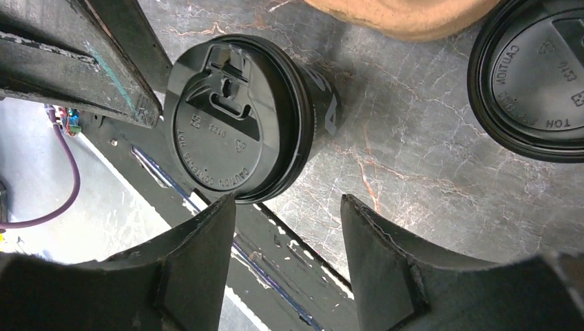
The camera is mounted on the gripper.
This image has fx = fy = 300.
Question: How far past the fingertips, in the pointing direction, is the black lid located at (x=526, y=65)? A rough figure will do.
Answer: 6 cm.

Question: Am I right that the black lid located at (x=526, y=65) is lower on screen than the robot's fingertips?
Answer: No.

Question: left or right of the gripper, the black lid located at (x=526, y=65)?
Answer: Right.

